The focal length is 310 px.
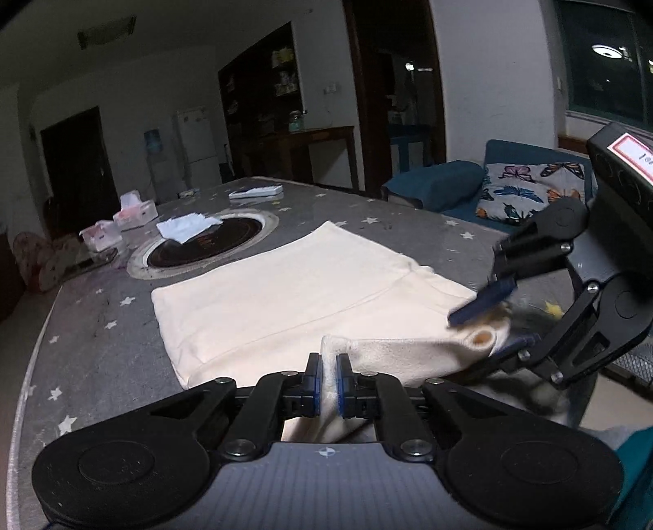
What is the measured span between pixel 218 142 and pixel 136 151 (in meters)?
1.383

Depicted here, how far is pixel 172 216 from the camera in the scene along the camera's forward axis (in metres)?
0.766

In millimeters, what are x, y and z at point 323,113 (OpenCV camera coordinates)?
(-52, -1702, 2632)

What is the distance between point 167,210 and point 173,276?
57.4 centimetres

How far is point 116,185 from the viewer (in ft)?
11.875

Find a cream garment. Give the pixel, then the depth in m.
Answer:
(294, 293), 0.318 m

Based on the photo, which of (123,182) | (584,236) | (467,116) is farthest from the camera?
(123,182)

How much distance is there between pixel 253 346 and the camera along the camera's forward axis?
0.225 m

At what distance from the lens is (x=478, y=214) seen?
4.274ft

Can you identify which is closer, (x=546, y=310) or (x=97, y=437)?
(x=97, y=437)

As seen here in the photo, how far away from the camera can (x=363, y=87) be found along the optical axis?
2.150 meters

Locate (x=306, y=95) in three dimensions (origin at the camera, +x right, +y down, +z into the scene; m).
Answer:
(-0.223, -1.978, 2.675)

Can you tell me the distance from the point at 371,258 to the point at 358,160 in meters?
2.481

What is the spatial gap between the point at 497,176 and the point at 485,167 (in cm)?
15.8

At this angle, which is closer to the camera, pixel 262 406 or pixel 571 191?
pixel 262 406

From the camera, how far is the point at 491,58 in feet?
4.092

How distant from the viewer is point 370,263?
0.352 meters

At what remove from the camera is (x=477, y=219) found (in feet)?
4.177
